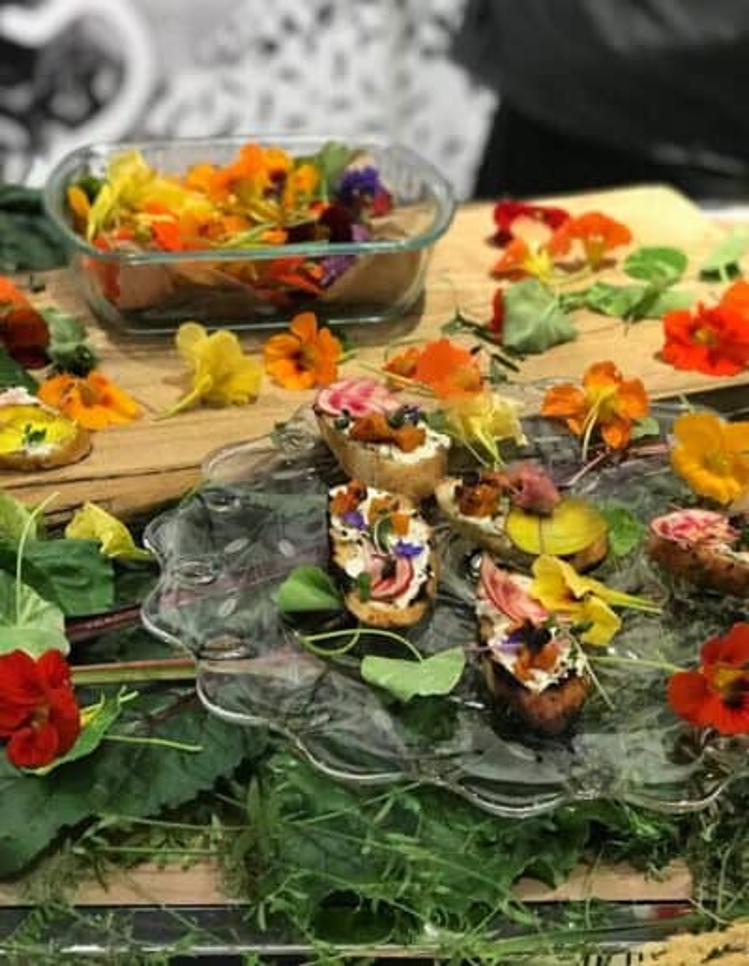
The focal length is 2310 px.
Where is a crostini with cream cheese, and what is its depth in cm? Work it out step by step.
Pixel: (381, 555)
Edges: (354, 480), (407, 626)
Span in the image = √((407 − 354)² + (626 − 480)²) = 155 px
True span ≈ 6.2 cm
Distance = focal length × true span / span in the image = 2310 × 6.2 / 155 = 92.4 cm
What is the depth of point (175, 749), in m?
0.888
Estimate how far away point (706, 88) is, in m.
1.480
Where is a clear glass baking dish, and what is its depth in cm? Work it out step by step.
Pixel: (236, 270)
Edges: (72, 255), (446, 229)
Span in the image = √((446 − 72)² + (255 − 229)²) = 375 px
True span ≈ 18.2 cm
Distance = focal length × true span / span in the image = 2310 × 18.2 / 375 = 112.1 cm
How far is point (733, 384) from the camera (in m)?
1.086
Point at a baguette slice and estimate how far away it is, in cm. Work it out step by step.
Pixel: (527, 626)
Edges: (484, 556), (558, 732)
Span in the image = √((558 − 484)² + (732 − 556)²) = 191 px
True span ≈ 7.3 cm
Distance = focal length × true span / span in the image = 2310 × 7.3 / 191 = 88.3 cm
